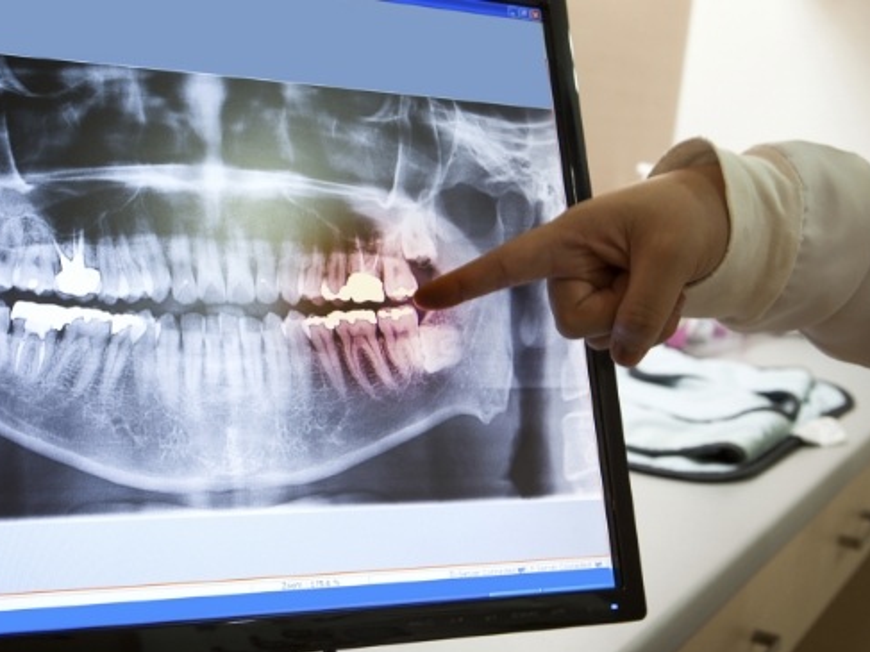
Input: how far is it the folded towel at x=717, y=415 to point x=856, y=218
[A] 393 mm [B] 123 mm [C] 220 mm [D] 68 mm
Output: A
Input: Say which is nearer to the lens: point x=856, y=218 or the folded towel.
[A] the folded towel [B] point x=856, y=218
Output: B
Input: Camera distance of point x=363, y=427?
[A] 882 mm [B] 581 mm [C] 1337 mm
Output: B
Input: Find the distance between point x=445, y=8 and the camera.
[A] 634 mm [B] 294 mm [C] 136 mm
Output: A
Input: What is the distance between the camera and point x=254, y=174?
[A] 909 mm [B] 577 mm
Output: B
